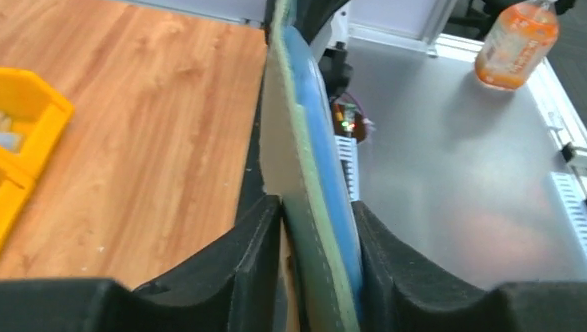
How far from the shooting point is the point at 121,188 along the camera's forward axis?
540 mm

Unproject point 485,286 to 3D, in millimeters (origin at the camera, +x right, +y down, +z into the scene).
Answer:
(244, 153, 540)

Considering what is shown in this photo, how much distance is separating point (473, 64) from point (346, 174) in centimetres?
43.0

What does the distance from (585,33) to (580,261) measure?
336.5cm

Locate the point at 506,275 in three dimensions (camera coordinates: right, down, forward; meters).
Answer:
(0.280, 0.144, 0.556)

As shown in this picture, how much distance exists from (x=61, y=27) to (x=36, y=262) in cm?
42.1

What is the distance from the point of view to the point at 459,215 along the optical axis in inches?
23.90

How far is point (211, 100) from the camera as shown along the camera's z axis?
2.182ft

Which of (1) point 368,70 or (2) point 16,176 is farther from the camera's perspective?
(1) point 368,70

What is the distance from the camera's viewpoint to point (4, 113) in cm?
56.5

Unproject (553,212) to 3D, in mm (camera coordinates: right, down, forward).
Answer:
(401, 72, 645)

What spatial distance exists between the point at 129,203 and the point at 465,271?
42.8cm

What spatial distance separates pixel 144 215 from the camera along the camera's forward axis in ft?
1.714

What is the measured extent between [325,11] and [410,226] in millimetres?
463

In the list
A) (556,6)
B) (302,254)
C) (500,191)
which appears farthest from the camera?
(556,6)

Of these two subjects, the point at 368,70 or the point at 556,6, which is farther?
the point at 556,6

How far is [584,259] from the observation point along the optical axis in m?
0.597

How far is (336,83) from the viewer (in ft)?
1.834

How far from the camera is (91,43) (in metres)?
0.698

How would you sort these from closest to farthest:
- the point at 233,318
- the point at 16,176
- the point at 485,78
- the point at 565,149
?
the point at 233,318, the point at 16,176, the point at 565,149, the point at 485,78

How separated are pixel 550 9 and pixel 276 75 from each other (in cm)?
79.4

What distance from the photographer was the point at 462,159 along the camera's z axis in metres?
0.682
